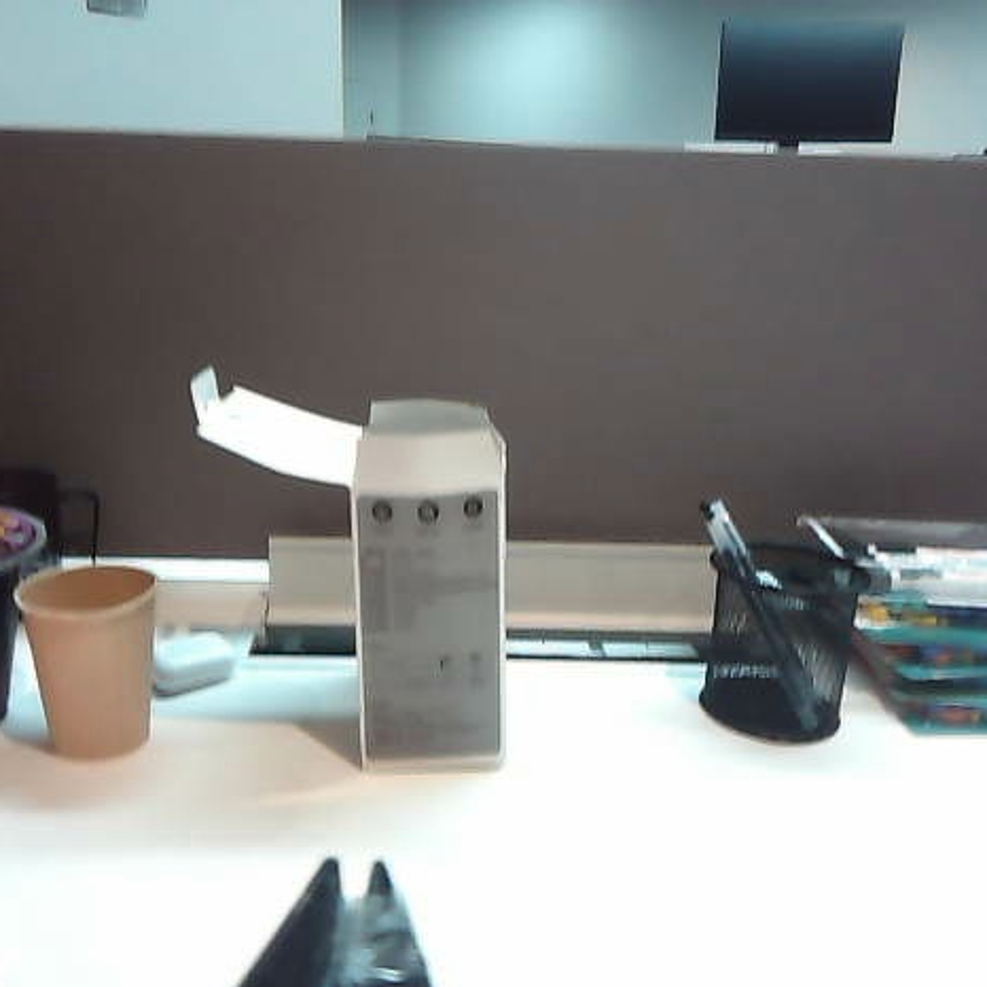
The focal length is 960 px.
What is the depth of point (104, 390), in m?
0.735
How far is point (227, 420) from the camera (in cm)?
50.9
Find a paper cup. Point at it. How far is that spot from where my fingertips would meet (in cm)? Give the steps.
Where the fingertips would meet: at (351, 896), depth ≈ 9.5 cm
Paper cup: at (90, 655), depth ≈ 50.9 cm
Ahead = object depth - fingertip depth = 50.9 - 9.5 = 41.4 cm
Right of the fingertips ≈ -17.9 cm
Down from the fingertips ≈ 3.8 cm
Total distance = √(ahead² + right² + down²) = √(41.4² + (-17.9)² + 3.8²) = 45.3 cm
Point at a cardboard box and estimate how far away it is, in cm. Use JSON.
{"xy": [428, 581], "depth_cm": 49.5}
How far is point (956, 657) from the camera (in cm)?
61.6
